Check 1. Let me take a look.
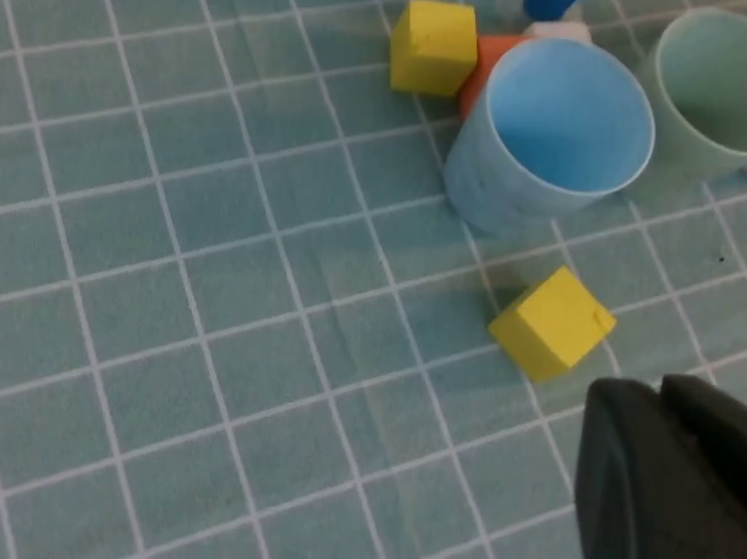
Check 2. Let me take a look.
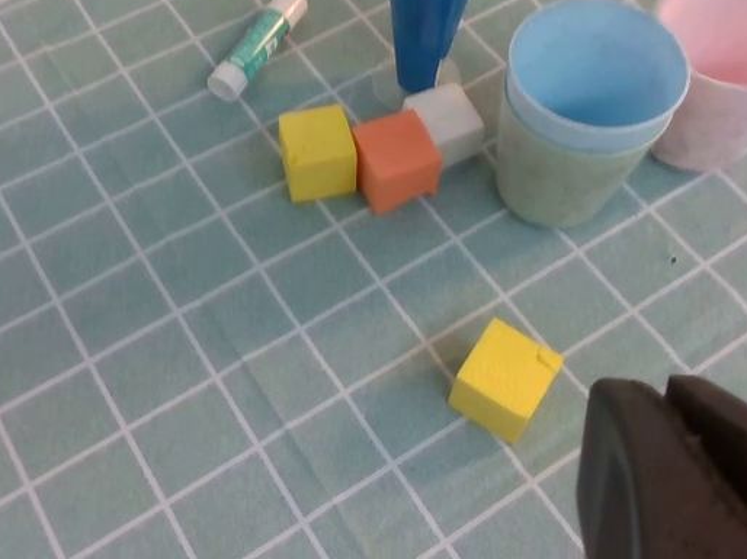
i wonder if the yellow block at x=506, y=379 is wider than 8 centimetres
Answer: No
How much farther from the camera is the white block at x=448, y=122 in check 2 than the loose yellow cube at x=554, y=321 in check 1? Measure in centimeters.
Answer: 6.9 centimetres
